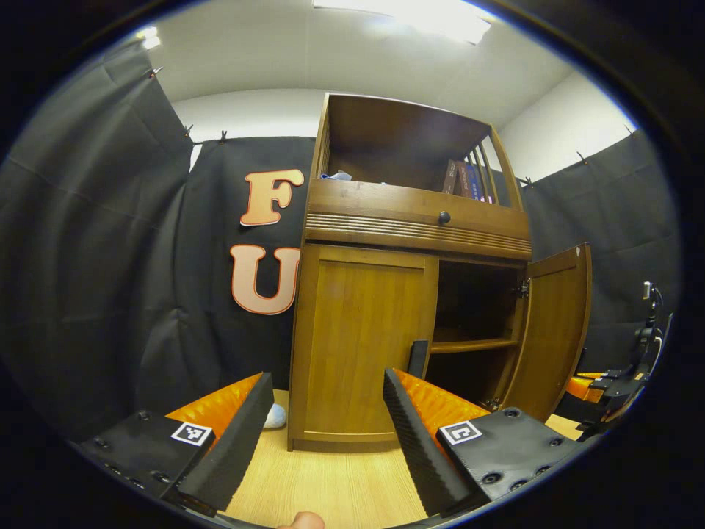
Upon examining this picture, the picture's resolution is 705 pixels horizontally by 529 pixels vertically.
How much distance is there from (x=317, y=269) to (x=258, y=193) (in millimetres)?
725

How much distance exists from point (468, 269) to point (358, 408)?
44.4cm

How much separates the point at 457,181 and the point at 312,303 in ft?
2.187

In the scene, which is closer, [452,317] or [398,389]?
[398,389]

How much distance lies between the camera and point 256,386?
0.373 feet

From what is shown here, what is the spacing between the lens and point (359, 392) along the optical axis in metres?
0.417

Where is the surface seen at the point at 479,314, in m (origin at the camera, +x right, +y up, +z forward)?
(0.424, -0.184, 0.683)

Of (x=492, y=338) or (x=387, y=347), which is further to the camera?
(x=492, y=338)

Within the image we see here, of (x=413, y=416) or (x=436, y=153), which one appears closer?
(x=413, y=416)

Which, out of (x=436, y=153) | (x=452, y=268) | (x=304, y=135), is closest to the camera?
(x=452, y=268)

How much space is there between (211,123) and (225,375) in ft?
6.190

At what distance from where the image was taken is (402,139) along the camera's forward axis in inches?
31.20

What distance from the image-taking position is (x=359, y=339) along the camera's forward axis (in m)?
0.431

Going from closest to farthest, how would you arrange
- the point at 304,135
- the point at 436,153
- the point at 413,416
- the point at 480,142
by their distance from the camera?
1. the point at 413,416
2. the point at 480,142
3. the point at 436,153
4. the point at 304,135

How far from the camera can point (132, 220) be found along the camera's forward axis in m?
0.525

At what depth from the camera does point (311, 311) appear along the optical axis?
425 mm

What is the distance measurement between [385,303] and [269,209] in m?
0.739

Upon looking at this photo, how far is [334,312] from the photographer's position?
43.1 cm

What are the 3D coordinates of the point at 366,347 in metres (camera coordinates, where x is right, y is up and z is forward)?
(0.031, -0.184, 0.431)

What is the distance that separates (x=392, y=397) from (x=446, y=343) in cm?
43.6

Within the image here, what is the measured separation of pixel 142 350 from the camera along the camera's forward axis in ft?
1.772

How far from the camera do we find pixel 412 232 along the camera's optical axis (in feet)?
1.480

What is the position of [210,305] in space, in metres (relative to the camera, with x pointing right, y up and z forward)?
(-0.635, -0.209, 0.903)
